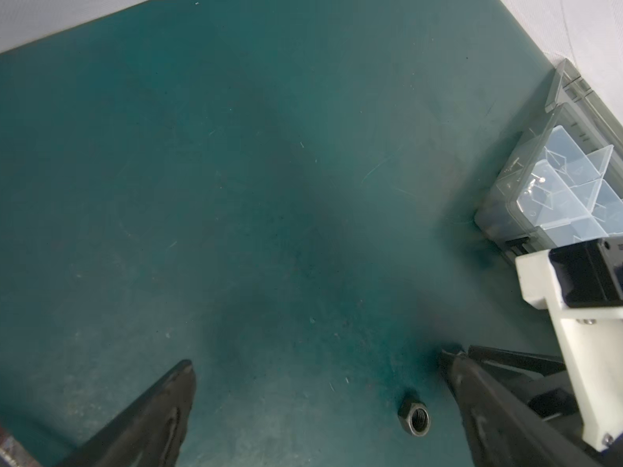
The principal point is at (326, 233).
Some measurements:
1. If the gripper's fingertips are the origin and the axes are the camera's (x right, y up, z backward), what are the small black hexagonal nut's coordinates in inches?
(2.8, -3.4, -4.3)
